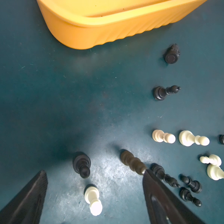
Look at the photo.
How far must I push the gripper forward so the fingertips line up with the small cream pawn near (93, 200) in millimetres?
around 14 mm
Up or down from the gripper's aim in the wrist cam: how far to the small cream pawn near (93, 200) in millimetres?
49 mm down
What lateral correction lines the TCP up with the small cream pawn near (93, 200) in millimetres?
1 mm to the left
